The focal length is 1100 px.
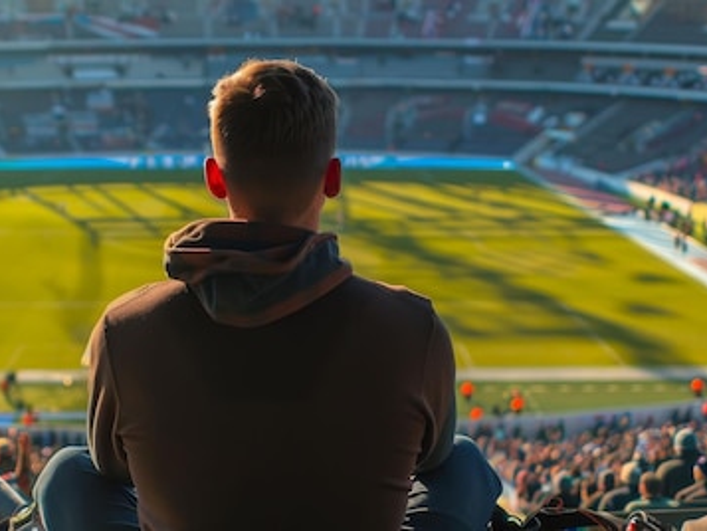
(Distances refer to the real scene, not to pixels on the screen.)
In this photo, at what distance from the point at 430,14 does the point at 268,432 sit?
69.7m

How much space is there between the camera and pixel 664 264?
37.4 metres

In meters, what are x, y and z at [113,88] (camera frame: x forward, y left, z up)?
(67.72, 14.94, 11.08)

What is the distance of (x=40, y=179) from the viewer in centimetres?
5278

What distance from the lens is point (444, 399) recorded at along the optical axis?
88.1 inches

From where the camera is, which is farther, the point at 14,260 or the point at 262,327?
the point at 14,260

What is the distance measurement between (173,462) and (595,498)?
8454 millimetres

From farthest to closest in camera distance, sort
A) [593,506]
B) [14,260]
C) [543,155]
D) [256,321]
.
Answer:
[543,155] > [14,260] > [593,506] > [256,321]

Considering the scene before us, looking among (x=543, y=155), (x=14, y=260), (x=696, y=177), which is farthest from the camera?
(x=543, y=155)

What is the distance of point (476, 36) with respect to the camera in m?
67.8

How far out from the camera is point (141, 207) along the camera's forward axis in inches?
1783

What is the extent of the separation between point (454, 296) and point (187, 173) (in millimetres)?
25684

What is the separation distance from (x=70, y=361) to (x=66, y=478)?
24.3 meters

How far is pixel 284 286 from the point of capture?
209 centimetres

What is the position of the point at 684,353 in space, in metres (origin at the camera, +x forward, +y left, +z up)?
(27.62, -8.06, -2.16)

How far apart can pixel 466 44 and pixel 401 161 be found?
39.1ft

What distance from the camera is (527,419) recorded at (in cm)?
2232

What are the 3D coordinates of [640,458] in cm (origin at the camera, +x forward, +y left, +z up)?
(1456, -370, -250)

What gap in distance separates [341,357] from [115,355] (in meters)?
0.45

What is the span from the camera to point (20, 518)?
8.90 feet

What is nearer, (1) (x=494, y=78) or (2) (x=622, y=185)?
(2) (x=622, y=185)

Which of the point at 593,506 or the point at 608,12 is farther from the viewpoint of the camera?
the point at 608,12

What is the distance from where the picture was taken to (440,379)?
2208mm
